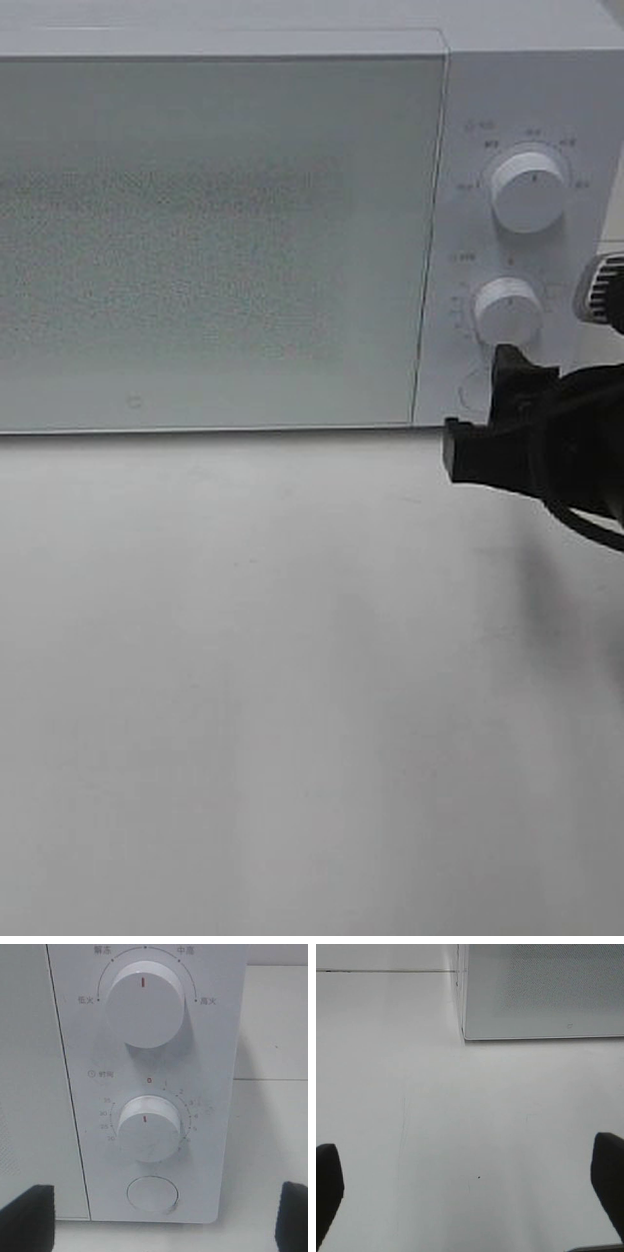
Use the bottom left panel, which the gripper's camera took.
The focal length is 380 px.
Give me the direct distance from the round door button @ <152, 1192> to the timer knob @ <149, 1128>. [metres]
0.065
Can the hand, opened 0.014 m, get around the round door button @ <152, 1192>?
no
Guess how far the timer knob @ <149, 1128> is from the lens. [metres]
0.216
